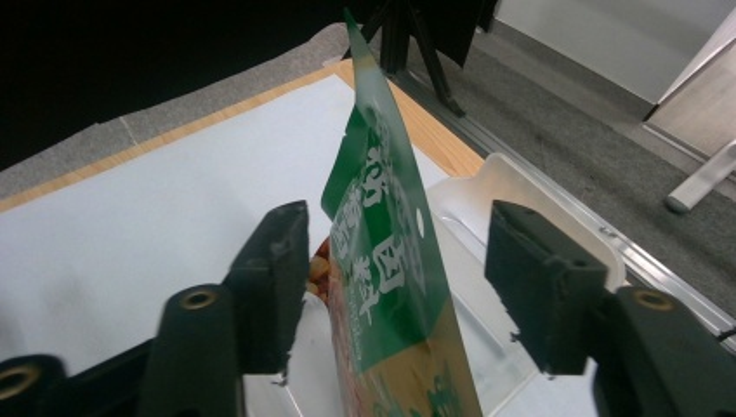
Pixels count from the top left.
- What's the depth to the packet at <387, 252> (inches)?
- The depth is 5.7 in.
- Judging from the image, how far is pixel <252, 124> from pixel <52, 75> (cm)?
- Somewhere around 99.9 cm.
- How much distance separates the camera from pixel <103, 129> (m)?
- Estimated at 1.261 m.
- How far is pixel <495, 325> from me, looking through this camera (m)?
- Roughly 0.302 m.
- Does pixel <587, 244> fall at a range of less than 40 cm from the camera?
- yes
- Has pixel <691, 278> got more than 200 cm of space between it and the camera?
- no
